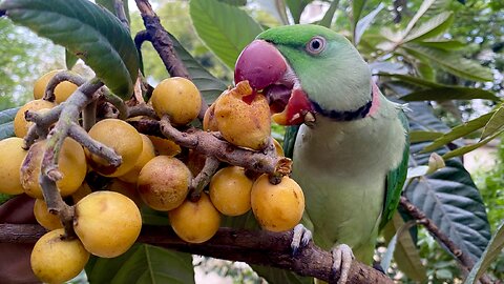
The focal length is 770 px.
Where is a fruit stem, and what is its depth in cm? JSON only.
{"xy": [56, 147], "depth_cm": 43.1}
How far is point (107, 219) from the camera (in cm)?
45.5
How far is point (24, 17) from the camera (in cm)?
42.5
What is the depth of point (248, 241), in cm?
56.1
